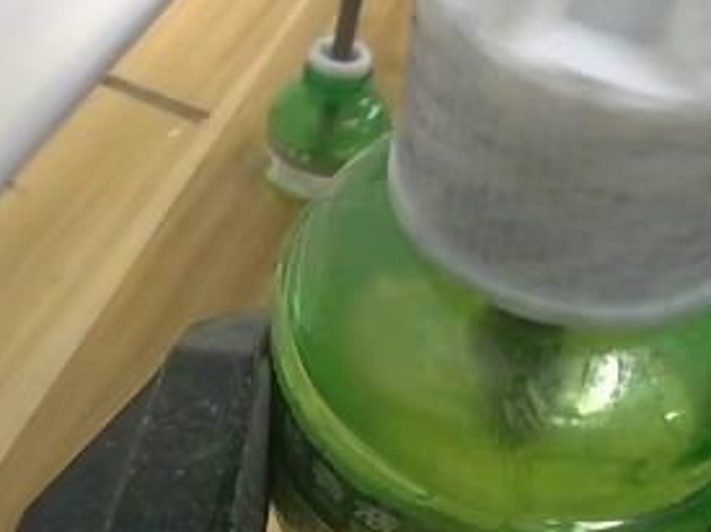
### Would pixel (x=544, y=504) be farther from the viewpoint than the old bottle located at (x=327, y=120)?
No.

